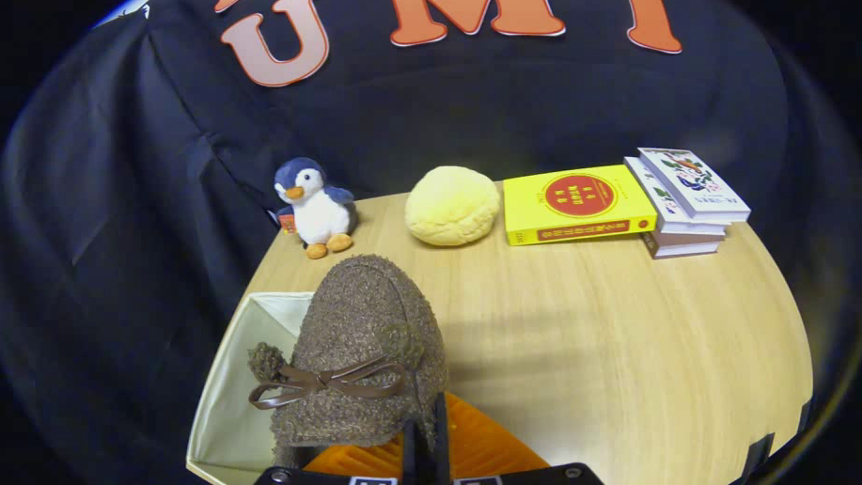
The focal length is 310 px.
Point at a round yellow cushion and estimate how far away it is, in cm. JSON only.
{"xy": [450, 211], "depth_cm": 49.7}
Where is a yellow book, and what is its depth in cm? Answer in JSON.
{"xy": [572, 204], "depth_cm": 49.8}
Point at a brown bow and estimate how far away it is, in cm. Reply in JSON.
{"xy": [304, 383], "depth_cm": 11.9}
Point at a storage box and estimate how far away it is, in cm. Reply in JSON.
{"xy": [228, 453], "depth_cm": 24.5}
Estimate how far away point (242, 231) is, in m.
0.90
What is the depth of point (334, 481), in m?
0.06
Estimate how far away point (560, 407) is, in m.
0.33
